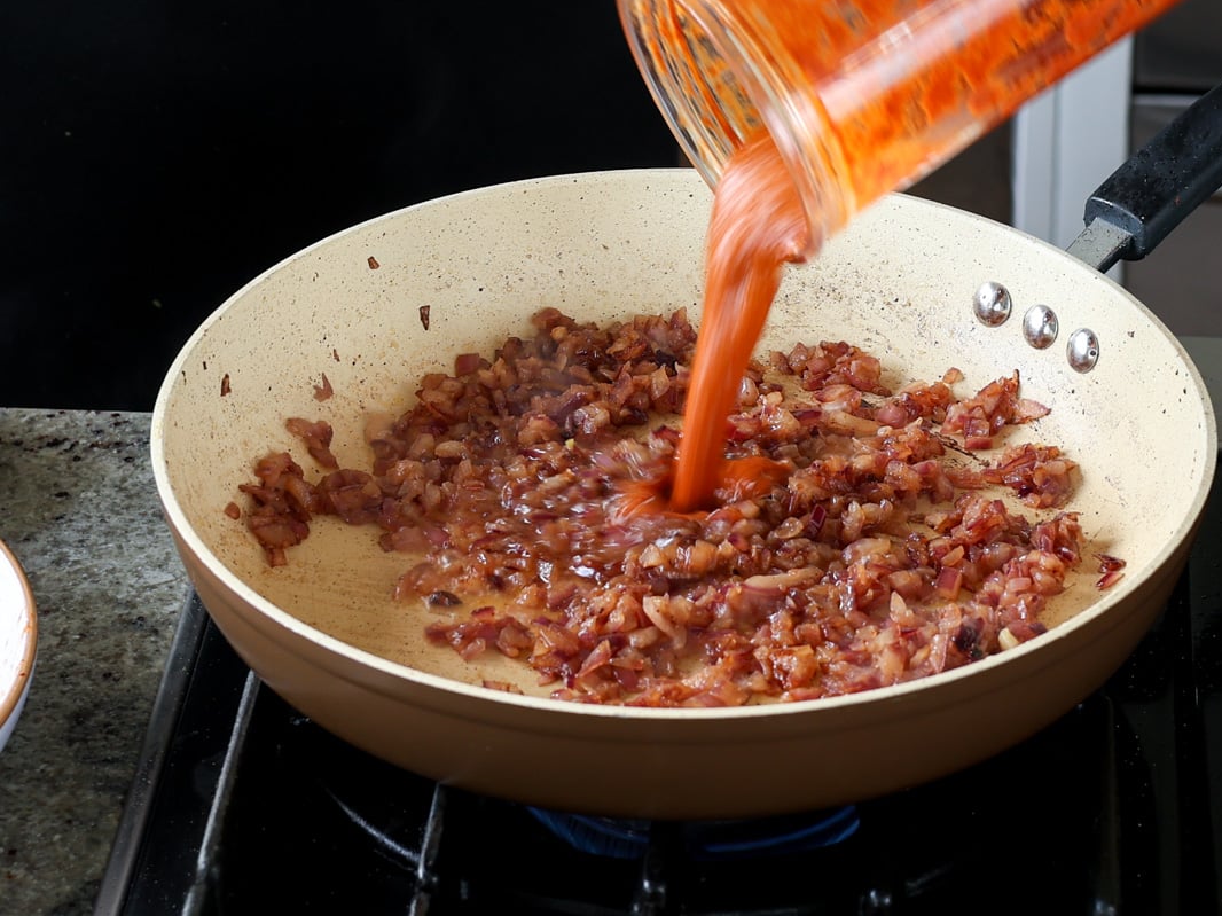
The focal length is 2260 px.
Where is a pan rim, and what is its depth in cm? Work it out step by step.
Location: (653, 713)
Opposite edges: (158, 490), (1190, 523)
Apparent size = √((1190 - 158)² + (523 - 490)²) = 1033 px
Actual size ≈ 26.7 cm
Depth = focal length · actual size / apparent size = 2260 · 26.7 / 1033 = 58.4 cm
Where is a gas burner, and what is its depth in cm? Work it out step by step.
Location: (704, 835)
Opposite edges: (539, 821), (859, 827)
Apparent size = √((859 - 539)² + (827 - 821)²) = 320 px
Actual size ≈ 8.7 cm
Depth = focal length · actual size / apparent size = 2260 · 8.7 / 320 = 61.4 cm
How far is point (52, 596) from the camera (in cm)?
70.7
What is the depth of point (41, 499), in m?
0.753
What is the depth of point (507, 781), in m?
0.581
